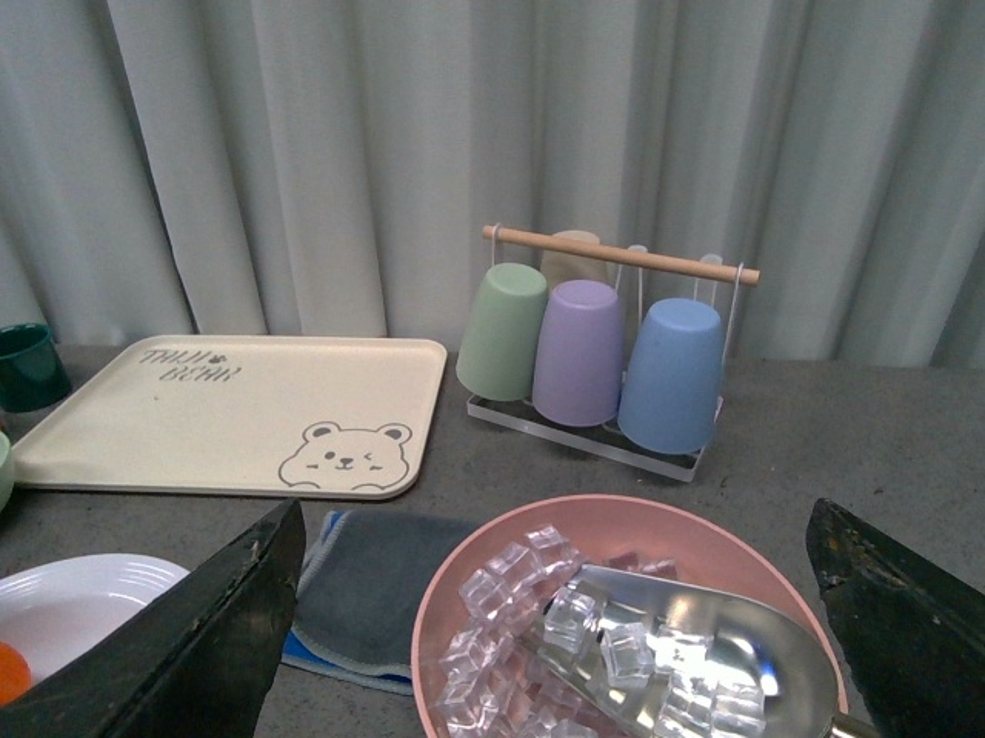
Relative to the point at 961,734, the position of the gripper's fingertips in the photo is higher.
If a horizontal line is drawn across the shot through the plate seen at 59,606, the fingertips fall above it.
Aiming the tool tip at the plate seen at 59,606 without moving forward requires 0.30 m left and 0.27 m down.
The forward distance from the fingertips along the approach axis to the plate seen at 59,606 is 0.20 m.
